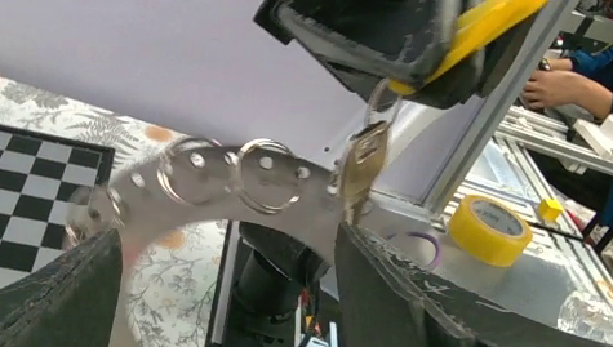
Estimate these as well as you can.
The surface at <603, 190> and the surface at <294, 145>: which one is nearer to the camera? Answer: the surface at <294, 145>
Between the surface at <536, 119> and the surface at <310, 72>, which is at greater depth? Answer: the surface at <536, 119>
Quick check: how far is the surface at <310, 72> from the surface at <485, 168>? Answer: approximately 18.4 in
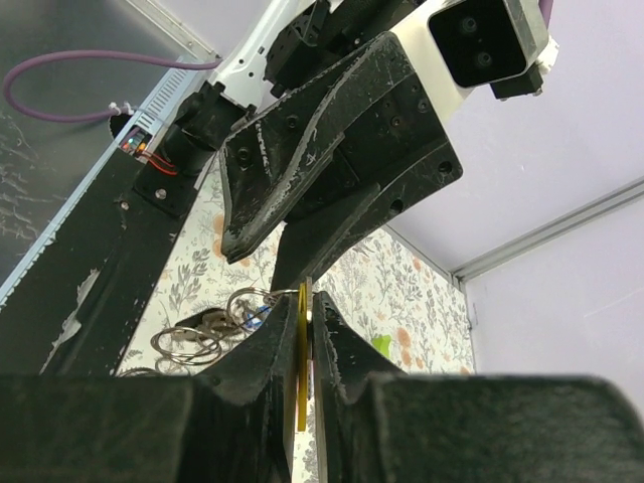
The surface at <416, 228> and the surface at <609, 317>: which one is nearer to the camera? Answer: the surface at <609, 317>
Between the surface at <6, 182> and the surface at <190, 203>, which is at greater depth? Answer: the surface at <190, 203>
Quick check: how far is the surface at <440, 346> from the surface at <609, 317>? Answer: approximately 12.5 in
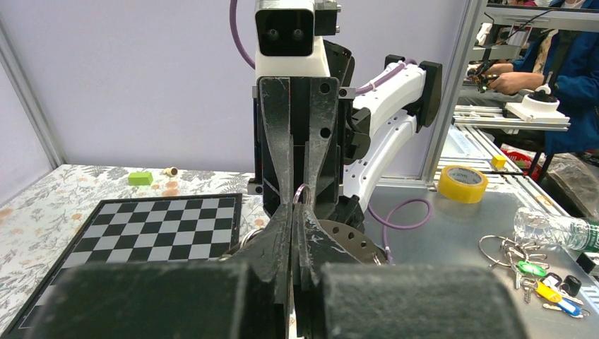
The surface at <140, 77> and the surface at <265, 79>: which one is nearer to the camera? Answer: the surface at <265, 79>
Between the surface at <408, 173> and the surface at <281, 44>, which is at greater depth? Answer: the surface at <408, 173>
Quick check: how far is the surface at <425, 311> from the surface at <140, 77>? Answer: approximately 33.3 in
